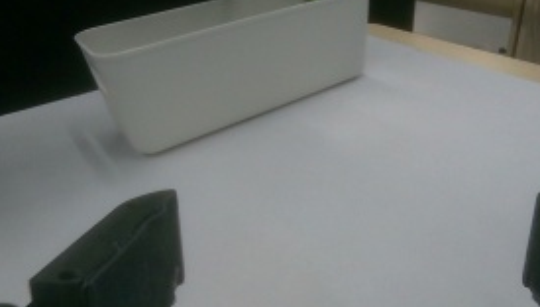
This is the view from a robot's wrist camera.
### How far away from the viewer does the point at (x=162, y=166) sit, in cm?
37.0 centimeters

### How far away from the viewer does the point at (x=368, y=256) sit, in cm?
25.2 centimeters

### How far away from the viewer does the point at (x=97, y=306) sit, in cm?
6.4 centimeters

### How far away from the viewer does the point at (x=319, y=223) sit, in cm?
28.3 centimeters

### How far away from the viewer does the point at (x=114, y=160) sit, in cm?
38.9 centimeters

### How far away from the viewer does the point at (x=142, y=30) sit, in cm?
42.6 centimeters

